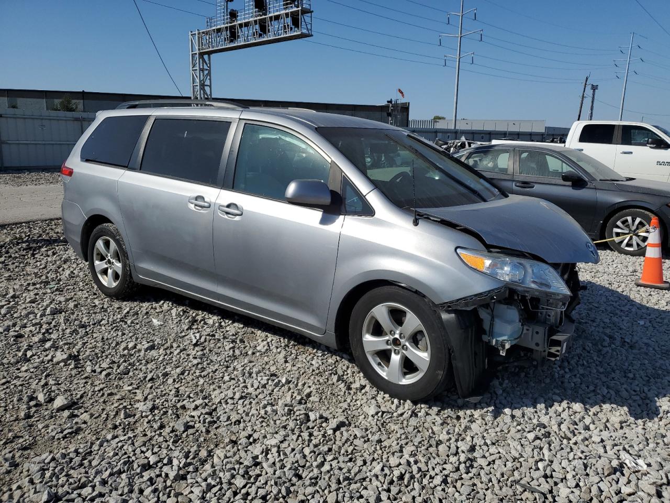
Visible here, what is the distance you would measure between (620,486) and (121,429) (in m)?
2.78

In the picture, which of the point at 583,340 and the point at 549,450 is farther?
the point at 583,340

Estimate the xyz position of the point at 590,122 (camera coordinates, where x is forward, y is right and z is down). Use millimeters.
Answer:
(12648, 5863, -2946)

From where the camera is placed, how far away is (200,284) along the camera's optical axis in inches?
179

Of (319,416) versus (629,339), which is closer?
(319,416)

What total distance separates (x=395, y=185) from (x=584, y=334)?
2.31m

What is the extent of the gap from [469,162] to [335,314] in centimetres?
686

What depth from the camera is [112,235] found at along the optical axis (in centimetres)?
519

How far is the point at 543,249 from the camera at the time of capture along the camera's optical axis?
3533mm

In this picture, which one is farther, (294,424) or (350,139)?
(350,139)

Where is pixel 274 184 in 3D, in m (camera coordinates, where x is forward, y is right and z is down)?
(4.10, -0.45, -0.50)

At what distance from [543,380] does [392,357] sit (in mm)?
1236

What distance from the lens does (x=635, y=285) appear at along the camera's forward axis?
6.57m

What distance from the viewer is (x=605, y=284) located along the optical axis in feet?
21.4

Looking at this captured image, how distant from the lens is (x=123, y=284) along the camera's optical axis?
17.2ft

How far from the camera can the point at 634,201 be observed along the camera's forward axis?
8305 mm

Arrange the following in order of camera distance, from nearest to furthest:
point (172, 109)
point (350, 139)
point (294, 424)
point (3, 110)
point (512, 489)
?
point (512, 489) → point (294, 424) → point (350, 139) → point (172, 109) → point (3, 110)

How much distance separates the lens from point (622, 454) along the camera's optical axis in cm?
315

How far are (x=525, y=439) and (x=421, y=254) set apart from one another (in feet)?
4.13

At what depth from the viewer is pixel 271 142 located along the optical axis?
4.21 meters

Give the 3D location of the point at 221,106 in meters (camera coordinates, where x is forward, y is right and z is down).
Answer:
(4.67, -0.96, -1.22)

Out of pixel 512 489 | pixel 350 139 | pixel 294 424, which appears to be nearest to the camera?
pixel 512 489

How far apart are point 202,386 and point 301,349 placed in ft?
2.95
